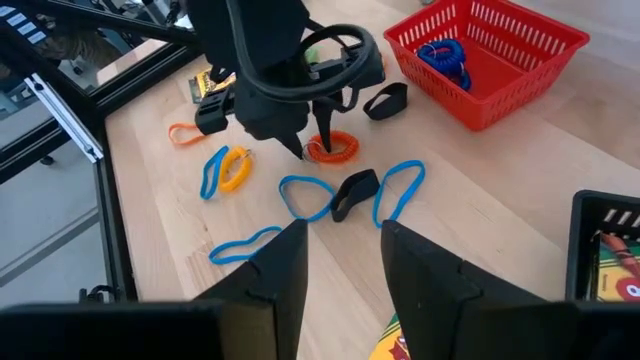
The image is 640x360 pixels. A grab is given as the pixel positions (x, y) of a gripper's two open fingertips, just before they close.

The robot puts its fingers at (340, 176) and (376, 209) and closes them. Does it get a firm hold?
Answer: Yes

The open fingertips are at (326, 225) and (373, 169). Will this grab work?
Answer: Yes

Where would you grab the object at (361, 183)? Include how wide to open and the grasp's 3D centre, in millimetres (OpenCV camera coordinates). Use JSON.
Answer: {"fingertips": [[335, 186], [362, 213]], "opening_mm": 43, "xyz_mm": [29, 21, 314]}

